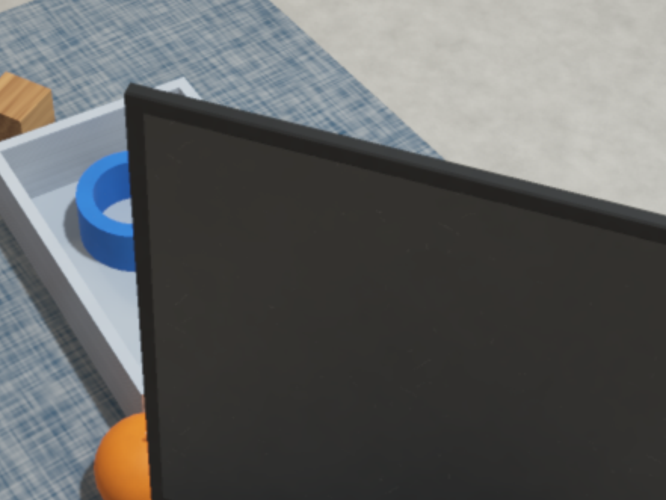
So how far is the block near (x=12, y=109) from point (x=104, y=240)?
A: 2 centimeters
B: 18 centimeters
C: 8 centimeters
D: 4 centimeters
B
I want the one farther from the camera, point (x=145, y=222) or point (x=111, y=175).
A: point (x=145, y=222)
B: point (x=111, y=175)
B
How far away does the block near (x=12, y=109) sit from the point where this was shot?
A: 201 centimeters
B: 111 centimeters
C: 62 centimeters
B
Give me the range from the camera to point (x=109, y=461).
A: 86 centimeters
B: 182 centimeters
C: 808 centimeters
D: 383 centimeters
A
